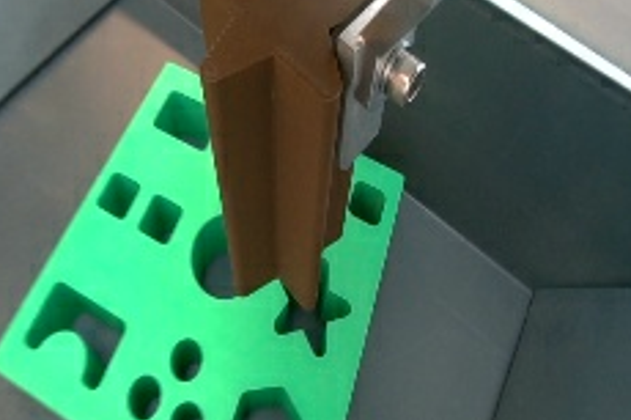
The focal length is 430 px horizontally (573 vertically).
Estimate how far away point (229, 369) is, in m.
0.29
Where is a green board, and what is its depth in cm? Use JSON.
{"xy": [130, 330], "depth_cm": 29.8}
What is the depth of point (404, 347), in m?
0.35
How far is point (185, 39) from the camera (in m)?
0.48
